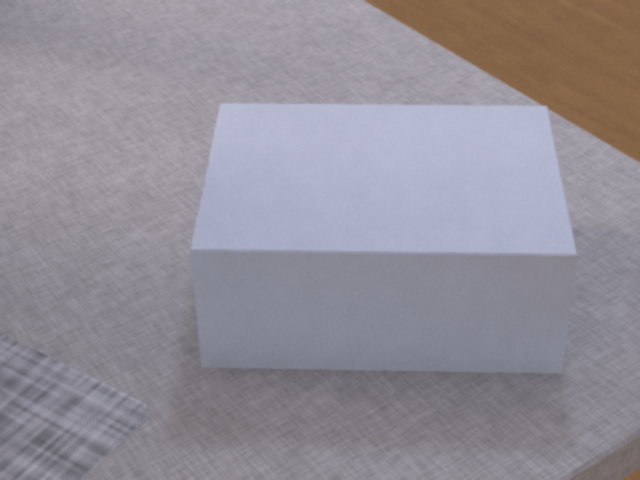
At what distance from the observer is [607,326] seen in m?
0.66

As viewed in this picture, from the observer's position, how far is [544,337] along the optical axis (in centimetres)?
61.3

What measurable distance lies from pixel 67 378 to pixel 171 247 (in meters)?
0.12

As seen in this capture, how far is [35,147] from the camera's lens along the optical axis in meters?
0.81

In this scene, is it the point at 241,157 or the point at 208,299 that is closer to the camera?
the point at 208,299

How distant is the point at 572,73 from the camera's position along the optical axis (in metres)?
2.60

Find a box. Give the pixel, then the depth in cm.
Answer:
(383, 240), 59.3 cm

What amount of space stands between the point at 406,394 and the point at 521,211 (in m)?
0.11

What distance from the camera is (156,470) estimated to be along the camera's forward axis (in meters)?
0.58

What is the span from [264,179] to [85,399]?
142 mm

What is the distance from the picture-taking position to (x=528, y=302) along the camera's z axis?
0.60 meters

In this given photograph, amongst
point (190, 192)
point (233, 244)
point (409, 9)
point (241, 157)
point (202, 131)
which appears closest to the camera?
point (233, 244)

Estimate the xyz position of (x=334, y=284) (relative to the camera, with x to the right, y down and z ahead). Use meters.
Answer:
(0.007, 0.021, 0.599)

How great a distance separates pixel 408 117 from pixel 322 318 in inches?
5.32

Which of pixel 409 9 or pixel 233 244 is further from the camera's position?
pixel 409 9

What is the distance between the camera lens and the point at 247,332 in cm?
61.9

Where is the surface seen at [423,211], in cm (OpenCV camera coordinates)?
(5.1, -1.4, 61.2)

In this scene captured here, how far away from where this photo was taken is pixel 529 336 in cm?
61.3
